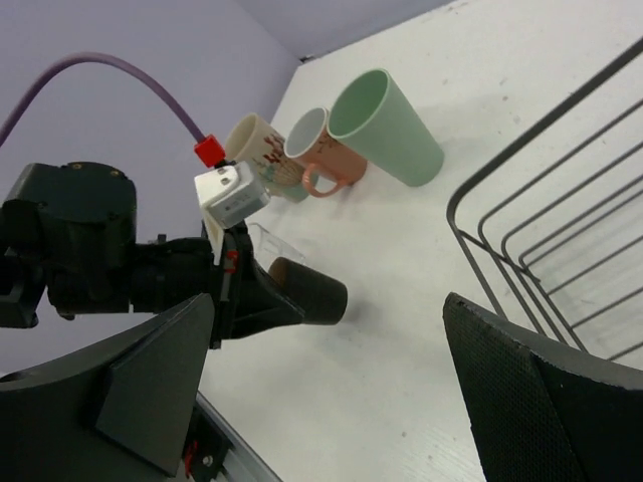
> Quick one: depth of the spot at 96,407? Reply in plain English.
Relative to the camera, the spot at 96,407 sits at a depth of 7.7 cm.
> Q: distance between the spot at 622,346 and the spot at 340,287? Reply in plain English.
A string stretched from the spot at 622,346 to the spot at 340,287 would measure 24.8 cm.
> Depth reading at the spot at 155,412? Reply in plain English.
The spot at 155,412 lies at roughly 10.1 cm from the camera.
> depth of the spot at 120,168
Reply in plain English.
From where the picture was taken, the spot at 120,168 is about 75.1 cm away.
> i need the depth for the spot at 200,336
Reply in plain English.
The spot at 200,336 lies at roughly 13.5 cm from the camera.
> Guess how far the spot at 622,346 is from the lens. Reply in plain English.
The distance from the camera to the spot at 622,346 is 27.5 cm.
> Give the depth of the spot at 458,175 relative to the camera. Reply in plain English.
Seen from the camera, the spot at 458,175 lies at a depth of 44.5 cm.
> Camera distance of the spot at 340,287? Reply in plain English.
The camera depth at the spot at 340,287 is 42.7 cm.
